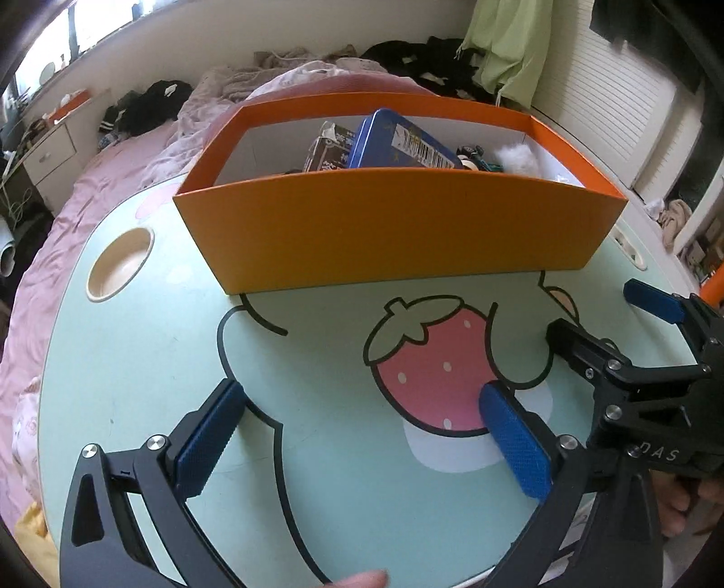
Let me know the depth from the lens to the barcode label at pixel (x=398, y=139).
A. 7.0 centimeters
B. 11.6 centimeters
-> B. 11.6 centimeters
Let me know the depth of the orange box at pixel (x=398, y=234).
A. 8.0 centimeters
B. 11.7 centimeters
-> B. 11.7 centimeters
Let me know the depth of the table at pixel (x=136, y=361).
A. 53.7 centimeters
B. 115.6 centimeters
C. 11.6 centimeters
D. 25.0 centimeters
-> C. 11.6 centimeters
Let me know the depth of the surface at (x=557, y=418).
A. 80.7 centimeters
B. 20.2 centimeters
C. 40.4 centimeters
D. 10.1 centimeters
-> D. 10.1 centimeters
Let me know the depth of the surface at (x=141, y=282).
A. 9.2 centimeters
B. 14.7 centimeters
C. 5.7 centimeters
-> B. 14.7 centimeters
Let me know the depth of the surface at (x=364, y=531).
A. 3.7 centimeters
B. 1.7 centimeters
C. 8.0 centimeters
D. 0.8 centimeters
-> C. 8.0 centimeters
